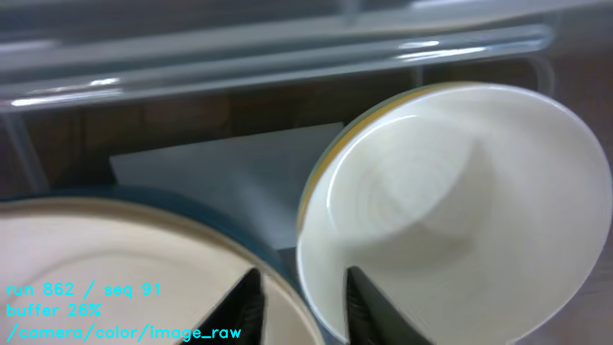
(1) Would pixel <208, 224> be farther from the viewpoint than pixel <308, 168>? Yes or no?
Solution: No
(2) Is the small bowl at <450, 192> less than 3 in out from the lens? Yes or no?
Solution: No
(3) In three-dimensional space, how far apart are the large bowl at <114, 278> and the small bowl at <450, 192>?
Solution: 6.9 in
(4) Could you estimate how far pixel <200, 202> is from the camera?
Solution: 6.8 in
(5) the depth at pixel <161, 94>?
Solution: 6.1 in
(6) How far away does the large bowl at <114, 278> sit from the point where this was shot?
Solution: 6.2 in
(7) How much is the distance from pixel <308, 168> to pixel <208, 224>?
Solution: 2.7 in
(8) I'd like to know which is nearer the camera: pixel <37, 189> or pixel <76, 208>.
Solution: Pixel <76, 208>
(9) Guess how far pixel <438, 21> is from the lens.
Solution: 6.1 in
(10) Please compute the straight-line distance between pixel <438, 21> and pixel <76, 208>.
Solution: 6.9 in
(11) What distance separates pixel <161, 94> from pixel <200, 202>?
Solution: 2.4 in
